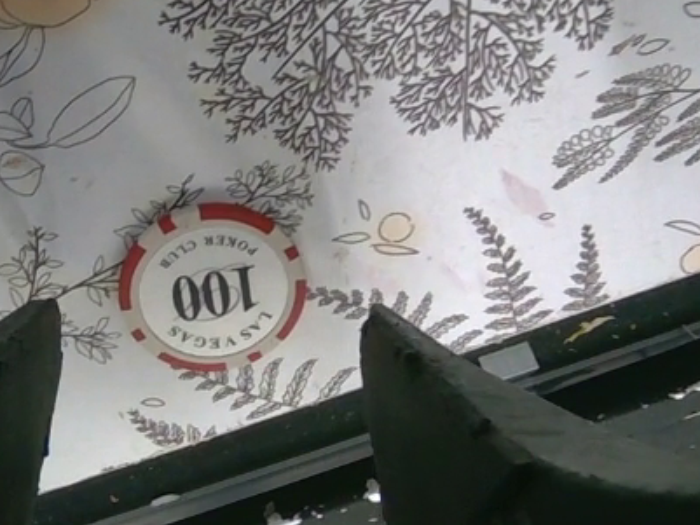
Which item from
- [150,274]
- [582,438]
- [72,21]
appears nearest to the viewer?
[582,438]

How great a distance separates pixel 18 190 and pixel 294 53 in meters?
0.061

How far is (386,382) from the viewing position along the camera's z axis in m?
0.130

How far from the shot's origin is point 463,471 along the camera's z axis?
3.63 inches

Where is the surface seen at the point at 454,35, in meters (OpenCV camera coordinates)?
(0.020, -0.044, 0.148)

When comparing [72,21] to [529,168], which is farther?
[529,168]

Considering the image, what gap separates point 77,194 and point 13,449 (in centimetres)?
5.5

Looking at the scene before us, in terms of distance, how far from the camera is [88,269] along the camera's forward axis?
152 mm

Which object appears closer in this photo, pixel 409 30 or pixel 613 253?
pixel 409 30

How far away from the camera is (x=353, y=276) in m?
0.168

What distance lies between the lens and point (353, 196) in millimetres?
159

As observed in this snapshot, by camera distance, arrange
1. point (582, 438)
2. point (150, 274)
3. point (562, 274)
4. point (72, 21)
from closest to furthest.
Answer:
point (582, 438), point (72, 21), point (150, 274), point (562, 274)

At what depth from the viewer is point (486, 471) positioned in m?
0.084

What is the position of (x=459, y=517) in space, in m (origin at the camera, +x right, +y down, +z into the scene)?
(0.012, 0.030, 0.093)

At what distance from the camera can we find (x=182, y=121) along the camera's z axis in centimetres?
14.2

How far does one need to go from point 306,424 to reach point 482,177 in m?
0.074

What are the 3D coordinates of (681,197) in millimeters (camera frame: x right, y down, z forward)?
(71, -15, 179)

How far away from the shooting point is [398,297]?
0.569ft

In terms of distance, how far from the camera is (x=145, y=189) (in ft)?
0.481

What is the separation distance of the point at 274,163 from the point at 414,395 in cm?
5.9

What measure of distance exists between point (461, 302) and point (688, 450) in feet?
0.275

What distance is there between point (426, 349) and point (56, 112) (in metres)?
0.080

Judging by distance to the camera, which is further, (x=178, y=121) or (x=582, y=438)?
(x=178, y=121)
